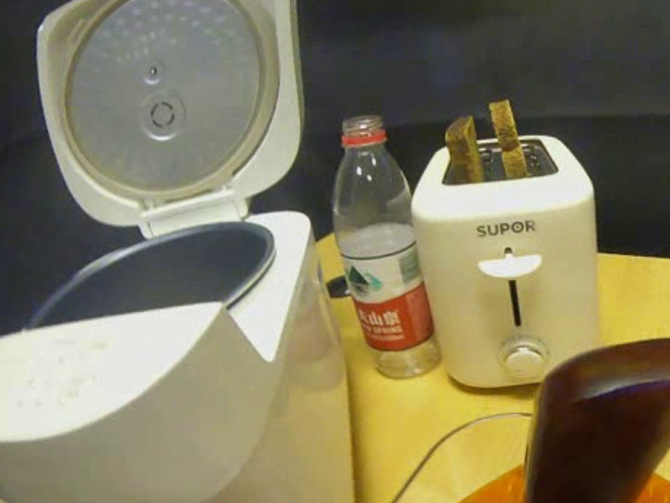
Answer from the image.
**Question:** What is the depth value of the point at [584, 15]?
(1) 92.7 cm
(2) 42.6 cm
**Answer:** 2

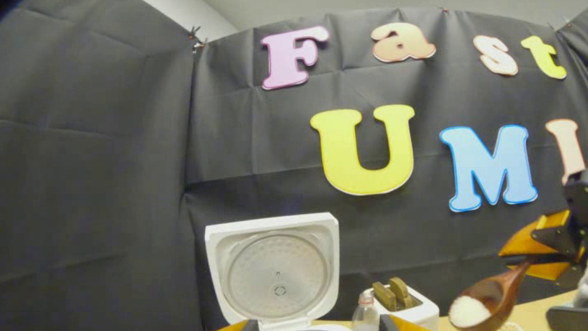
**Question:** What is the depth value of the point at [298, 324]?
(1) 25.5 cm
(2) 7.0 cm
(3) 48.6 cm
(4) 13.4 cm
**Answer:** 3

